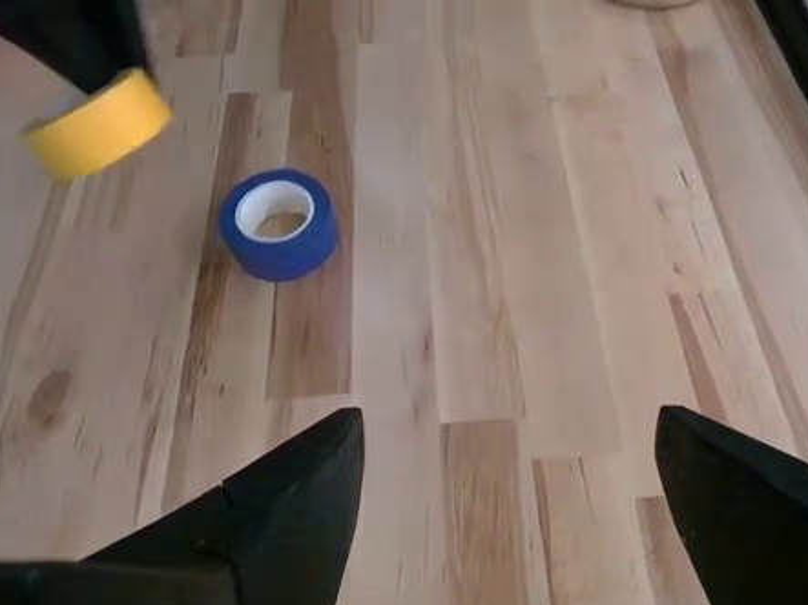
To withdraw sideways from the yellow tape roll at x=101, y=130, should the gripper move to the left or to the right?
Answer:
Right
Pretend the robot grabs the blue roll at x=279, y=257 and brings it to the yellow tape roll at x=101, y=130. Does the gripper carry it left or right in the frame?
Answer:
Left
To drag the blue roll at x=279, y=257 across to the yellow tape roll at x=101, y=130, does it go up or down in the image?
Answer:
Up
